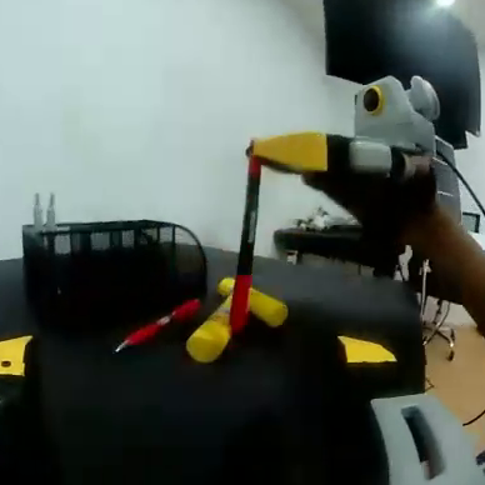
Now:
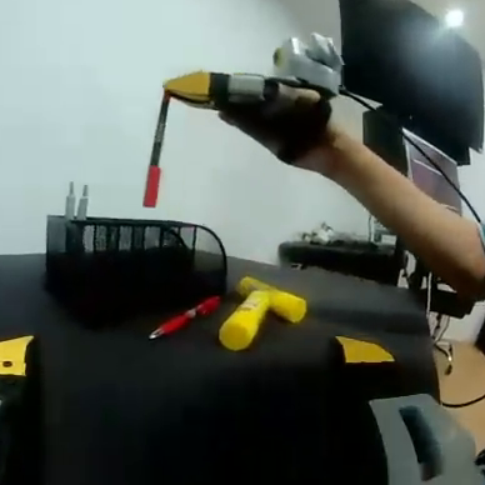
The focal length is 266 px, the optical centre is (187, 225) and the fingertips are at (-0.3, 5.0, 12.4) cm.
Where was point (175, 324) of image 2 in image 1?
[145, 334]
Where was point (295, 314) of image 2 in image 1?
[275, 319]
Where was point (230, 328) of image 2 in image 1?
[198, 340]
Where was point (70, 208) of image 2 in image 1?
[38, 218]
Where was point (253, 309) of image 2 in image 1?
[225, 317]
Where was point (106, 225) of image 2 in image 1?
[77, 233]
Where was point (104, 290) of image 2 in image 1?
[80, 297]
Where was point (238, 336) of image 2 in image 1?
[206, 348]
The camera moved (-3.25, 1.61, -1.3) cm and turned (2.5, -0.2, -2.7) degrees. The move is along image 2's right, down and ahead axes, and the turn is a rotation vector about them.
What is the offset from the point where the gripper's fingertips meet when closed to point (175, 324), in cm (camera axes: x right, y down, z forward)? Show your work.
Match in image 1: (145, 334)
Lens distortion: too large to triangulate
Depth ≈ 24.4 cm
Right of the camera ≈ -1.2 cm
Down from the camera ≈ 9.6 cm
Offset = (right, down, depth) − fingertips = (-1.2, 9.6, 24.4) − (-0.3, 5.0, 12.4) = (-0.9, 4.6, 12.0) cm
Between the fingers? no
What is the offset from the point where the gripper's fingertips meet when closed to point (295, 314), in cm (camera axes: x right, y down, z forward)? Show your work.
Match in image 1: (275, 319)
Lens distortion: too large to triangulate
Depth ≈ 27.5 cm
Right of the camera ≈ 12.4 cm
Down from the camera ≈ 10.2 cm
Offset = (right, down, depth) − fingertips = (12.4, 10.2, 27.5) − (-0.3, 5.0, 12.4) = (12.7, 5.2, 15.1) cm
Between the fingers? no
